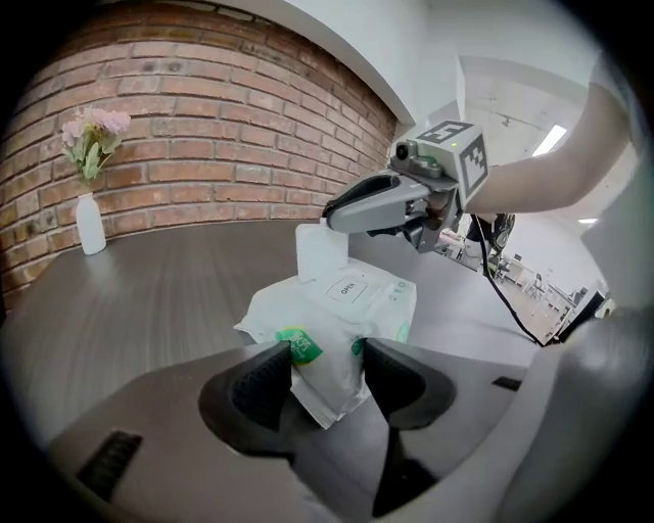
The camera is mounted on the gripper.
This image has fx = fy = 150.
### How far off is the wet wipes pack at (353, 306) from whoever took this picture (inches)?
4.5 in

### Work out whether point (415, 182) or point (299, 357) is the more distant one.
point (415, 182)

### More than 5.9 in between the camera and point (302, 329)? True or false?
false

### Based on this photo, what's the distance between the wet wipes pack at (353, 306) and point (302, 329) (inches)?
1.6 in

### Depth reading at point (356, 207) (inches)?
5.2 in

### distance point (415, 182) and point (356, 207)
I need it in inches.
2.8 in

